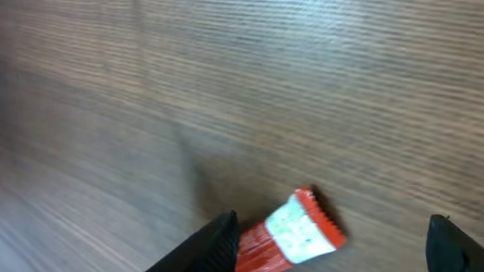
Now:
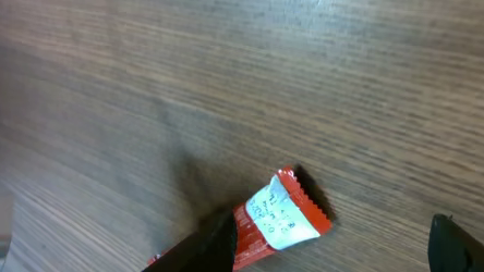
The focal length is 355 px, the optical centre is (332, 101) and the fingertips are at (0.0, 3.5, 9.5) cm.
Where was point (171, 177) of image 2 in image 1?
[193, 196]
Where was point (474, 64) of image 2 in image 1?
[471, 96]
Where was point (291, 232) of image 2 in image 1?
[308, 247]
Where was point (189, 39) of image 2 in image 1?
[212, 70]
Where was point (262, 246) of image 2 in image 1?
[280, 260]
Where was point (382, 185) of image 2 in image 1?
[391, 203]
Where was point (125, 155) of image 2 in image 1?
[150, 176]
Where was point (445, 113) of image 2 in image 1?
[447, 139]
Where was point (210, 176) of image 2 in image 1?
[230, 194]
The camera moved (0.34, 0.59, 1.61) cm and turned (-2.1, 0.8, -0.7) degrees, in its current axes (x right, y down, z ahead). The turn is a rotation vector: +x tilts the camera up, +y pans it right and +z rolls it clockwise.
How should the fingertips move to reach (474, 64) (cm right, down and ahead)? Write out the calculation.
Match in image 1: (471, 96)
Lens distortion: small
Corrected for the turn = (471, 96) rotated by (2.1, -0.8, 0.7) degrees = (466, 85)
Disparity in y = 85 − 64 = 21 px
Pixels from centre = 85 − 101 = -16 px
Depth = (focal length × move down − pixels from centre × move ahead) ÷ disparity = (355 × 0.59 − (-16) × 1.61) ÷ 21 = (209.45 − (-25.76)) ÷ 21 = 235.21 ÷ 21 = 11.2 cm
Right of the camera = (x − centre x) × depth ÷ focal length = (474 − 332) × 11.2 ÷ 355 = 4.5 cm
Down from the camera = (y − centre y) × depth ÷ focal length = (64 − 101) × 11.2 ÷ 355 = -1.2 cm
Offset = (right, down, depth) − fingertips = (4.5, -1.2, 11.2) − (0.0, 3.5, 9.5) = (4.5, -4.7, 1.7) cm
Between the fingers? no
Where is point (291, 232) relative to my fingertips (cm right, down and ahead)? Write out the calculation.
Match in image 1: (308, 247)
Lens distortion: small
Corrected for the turn = (308, 247) rotated by (2.1, -0.8, 0.7) degrees = (302, 232)
Disparity in x = 302 − 291 = 11 px
Pixels from centre = 302 − 332 = -30 px
Depth = (focal length × move right − pixels from centre × move ahead) ÷ disparity = (355 × 0.34 − (-30) × 1.61) ÷ 11 = (120.7 − (-48.3)) ÷ 11 = 169 ÷ 11 = 15.4 cm
Right of the camera = (x − centre x) × depth ÷ focal length = (291 − 332) × 15.4 ÷ 355 = -1.8 cm
Down from the camera = (y − centre y) × depth ÷ focal length = (232 − 101) × 15.4 ÷ 355 = 5.7 cm
Offset = (right, down, depth) − fingertips = (-1.8, 5.7, 15.4) − (0.0, 3.5, 9.5) = (-1.8, 2.2, 5.9) cm
Between the fingers? no
